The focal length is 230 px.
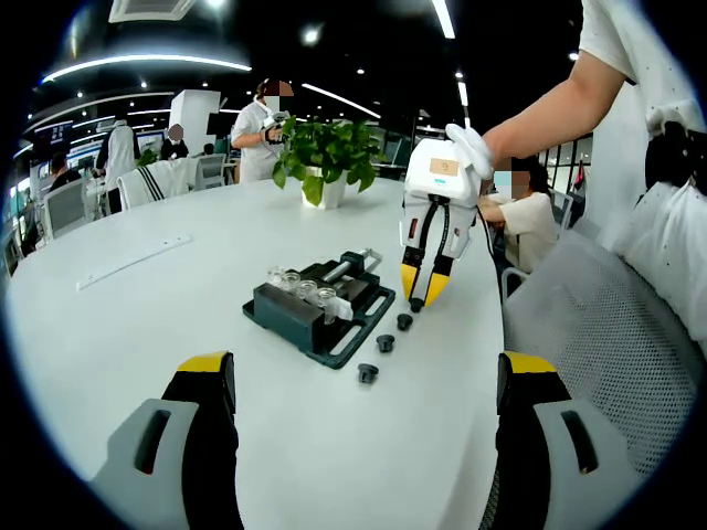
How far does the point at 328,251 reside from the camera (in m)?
0.436

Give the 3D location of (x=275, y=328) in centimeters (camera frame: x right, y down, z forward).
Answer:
(-8.8, 7.2, 21.7)

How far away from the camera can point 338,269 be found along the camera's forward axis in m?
0.290

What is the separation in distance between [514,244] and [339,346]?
1.093 m

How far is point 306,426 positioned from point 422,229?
0.771ft

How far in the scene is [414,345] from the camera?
0.778 feet

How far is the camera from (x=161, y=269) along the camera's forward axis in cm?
28.7

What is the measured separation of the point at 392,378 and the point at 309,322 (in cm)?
9.1

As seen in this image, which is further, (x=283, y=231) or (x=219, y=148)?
(x=219, y=148)

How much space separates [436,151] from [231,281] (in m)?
0.307

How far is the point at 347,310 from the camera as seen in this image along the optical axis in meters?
0.219

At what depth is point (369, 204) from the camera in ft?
2.795

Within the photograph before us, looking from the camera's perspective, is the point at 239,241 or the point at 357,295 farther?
the point at 239,241

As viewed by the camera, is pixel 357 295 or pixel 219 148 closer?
pixel 357 295

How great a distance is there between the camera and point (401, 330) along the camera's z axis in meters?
0.258

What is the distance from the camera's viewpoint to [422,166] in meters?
0.198

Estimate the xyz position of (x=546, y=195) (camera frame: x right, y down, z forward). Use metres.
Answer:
(0.809, -0.270, 0.774)

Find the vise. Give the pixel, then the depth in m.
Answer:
(322, 308), 0.211 m
